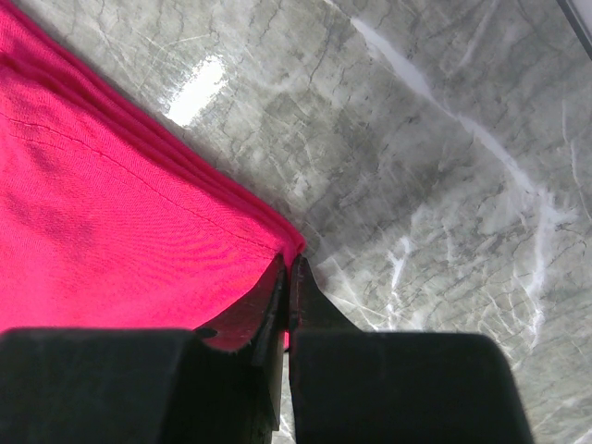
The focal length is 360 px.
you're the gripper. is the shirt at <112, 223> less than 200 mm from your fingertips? yes
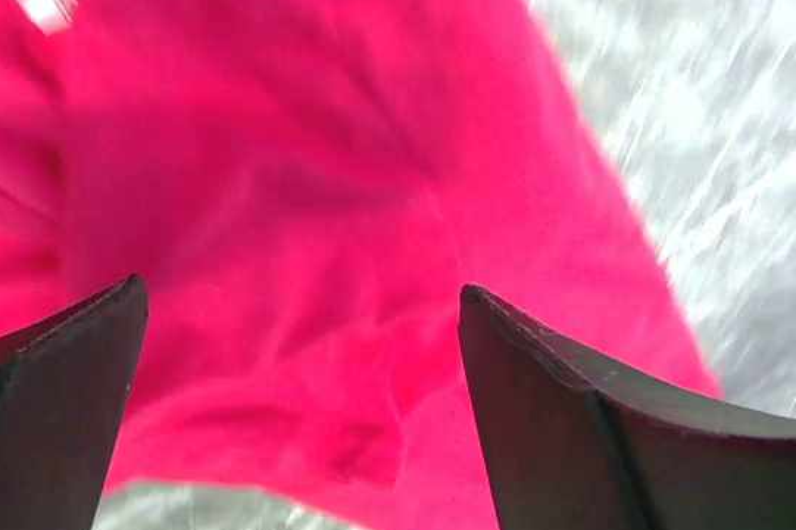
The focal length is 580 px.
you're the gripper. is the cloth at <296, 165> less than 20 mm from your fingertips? no
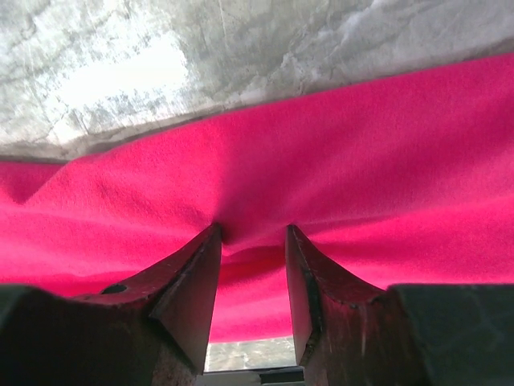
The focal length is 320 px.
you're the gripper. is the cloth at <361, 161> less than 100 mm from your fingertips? yes
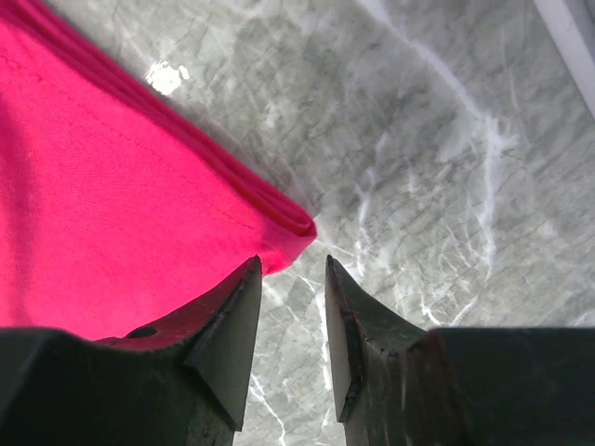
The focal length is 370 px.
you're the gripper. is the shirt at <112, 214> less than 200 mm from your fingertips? yes
